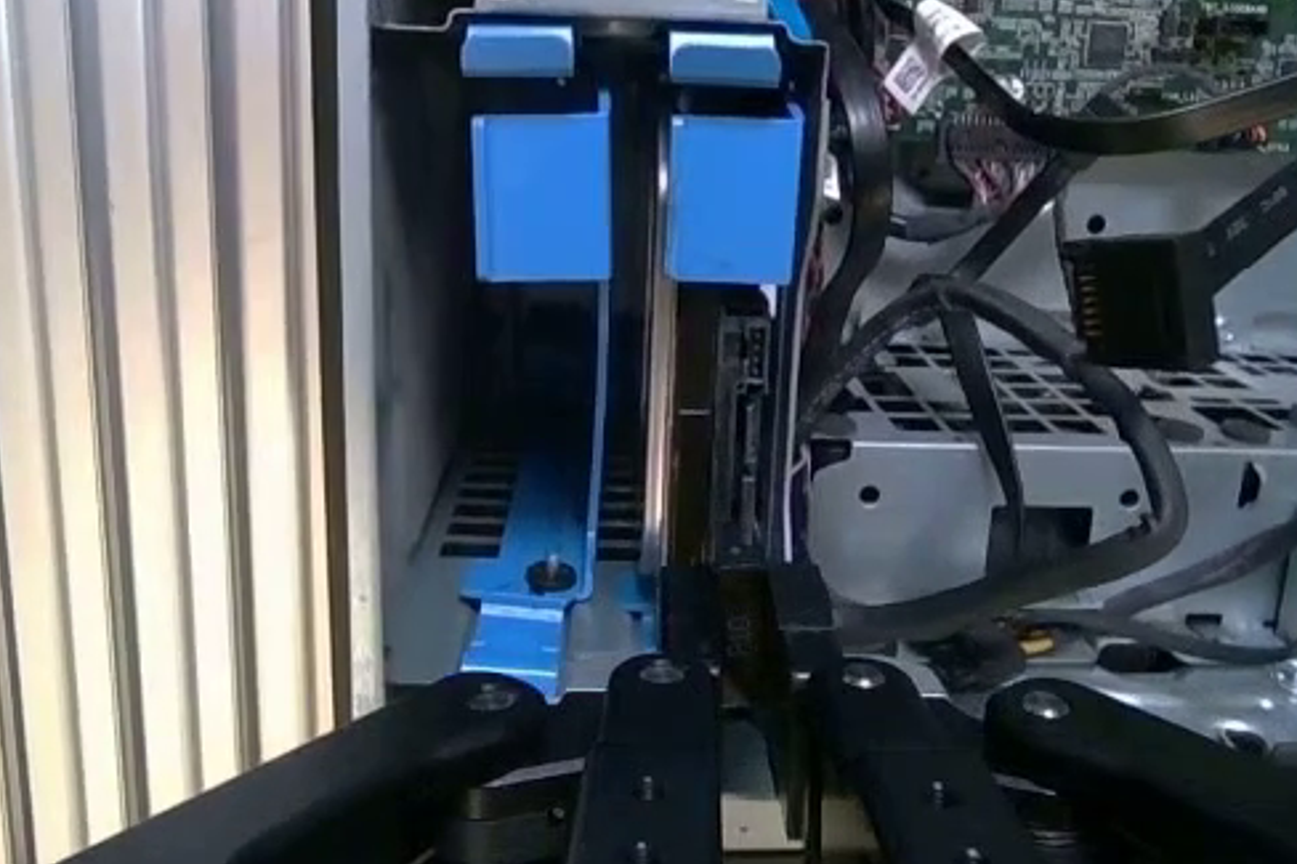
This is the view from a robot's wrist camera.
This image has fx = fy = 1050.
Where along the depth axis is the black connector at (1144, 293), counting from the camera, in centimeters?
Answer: 11.0cm.
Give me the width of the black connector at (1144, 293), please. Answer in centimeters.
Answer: 1.5cm.
